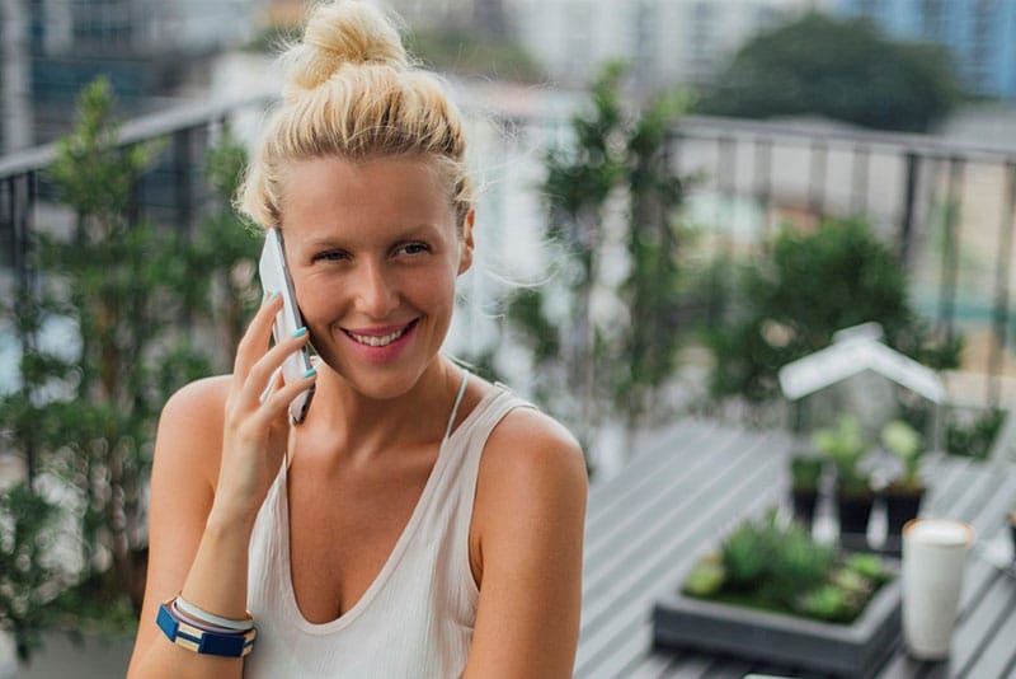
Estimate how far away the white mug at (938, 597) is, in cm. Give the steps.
Edges: (939, 518), (934, 660)
True size: about 23.9 cm
Size in pixels = sqrt((939 - 934)^2 + (660 - 518)^2) = 142 px
Focal length: about 1350 px
Depth = focal length * true size / size in pixels = 1350 * 23.9 / 142 = 227.2 cm
